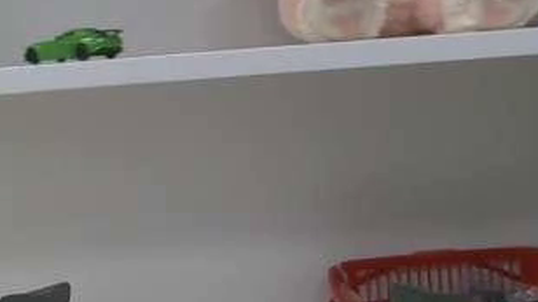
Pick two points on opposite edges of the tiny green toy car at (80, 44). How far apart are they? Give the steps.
Physical span ≈ 7.6 cm
Opposite edges: (28, 48), (122, 41)
Span in the image = √((122 - 28)² + (48 - 41)²) = 94 px
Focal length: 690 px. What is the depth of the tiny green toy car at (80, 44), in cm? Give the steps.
Distance from the camera = focal length · physical span / span in the image = 690 · 7.6 / 94 = 55.8 cm
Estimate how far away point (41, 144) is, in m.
0.721
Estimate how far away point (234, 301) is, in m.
0.741
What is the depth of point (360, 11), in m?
0.485
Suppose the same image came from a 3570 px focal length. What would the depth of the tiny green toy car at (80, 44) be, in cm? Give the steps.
Distance from the camera = focal length · physical span / span in the image = 3570 · 7.6 / 94 = 288.6 cm
